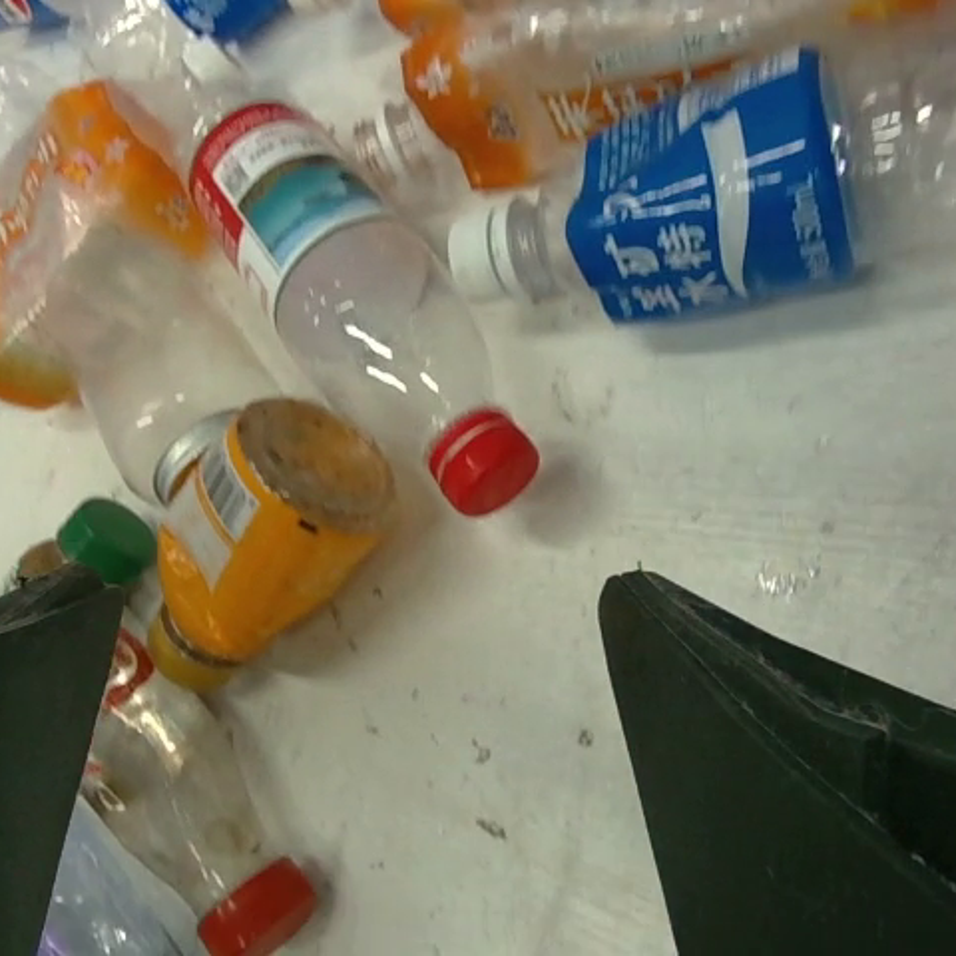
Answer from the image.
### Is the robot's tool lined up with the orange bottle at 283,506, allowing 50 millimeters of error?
No.

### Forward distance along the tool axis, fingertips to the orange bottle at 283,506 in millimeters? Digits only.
81

